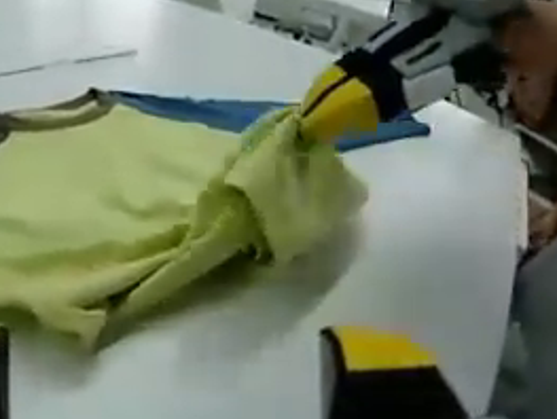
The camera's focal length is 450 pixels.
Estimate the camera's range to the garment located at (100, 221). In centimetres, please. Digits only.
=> 27.7
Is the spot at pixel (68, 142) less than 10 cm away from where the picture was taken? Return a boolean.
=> False
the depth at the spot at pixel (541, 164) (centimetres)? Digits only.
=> 168.4
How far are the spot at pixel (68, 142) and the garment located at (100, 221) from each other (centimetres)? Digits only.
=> 11.0
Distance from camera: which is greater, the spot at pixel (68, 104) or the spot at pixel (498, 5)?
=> spot at pixel (68, 104)
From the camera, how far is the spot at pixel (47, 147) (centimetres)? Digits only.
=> 33.0
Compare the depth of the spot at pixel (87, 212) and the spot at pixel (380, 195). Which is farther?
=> spot at pixel (380, 195)
